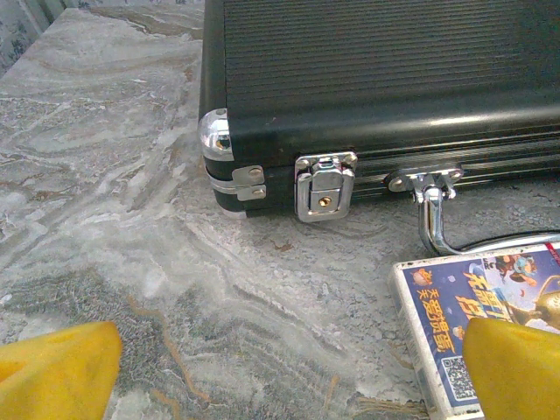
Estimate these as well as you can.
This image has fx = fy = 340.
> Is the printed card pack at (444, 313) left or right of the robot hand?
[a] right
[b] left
[a] right
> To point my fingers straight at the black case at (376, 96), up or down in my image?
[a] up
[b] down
[a] up
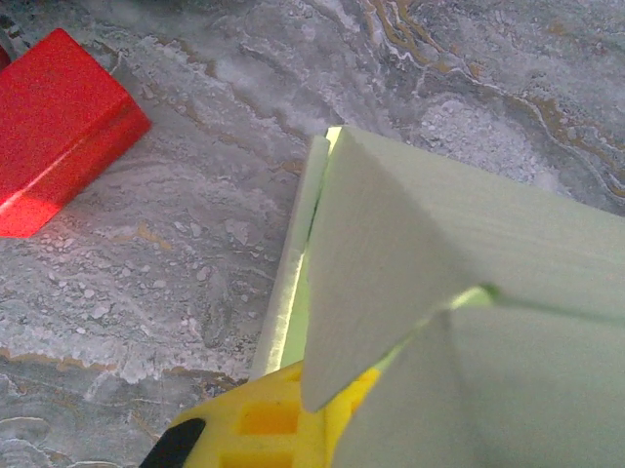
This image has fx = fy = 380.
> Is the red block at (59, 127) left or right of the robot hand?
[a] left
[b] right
[a] left
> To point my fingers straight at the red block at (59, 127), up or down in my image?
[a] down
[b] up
[b] up
